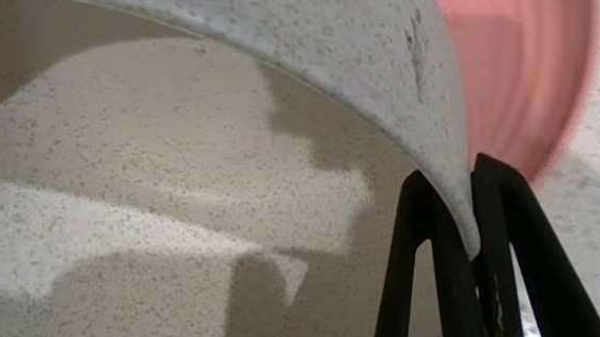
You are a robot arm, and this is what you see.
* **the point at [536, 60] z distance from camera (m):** 0.22
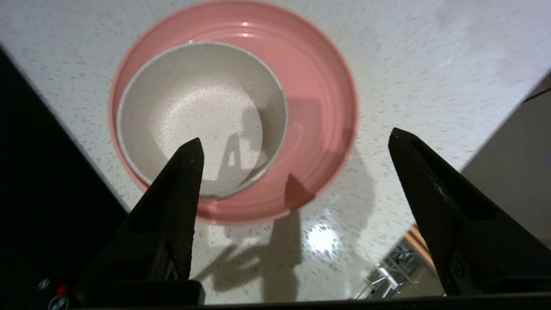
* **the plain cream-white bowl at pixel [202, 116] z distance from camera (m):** 0.25
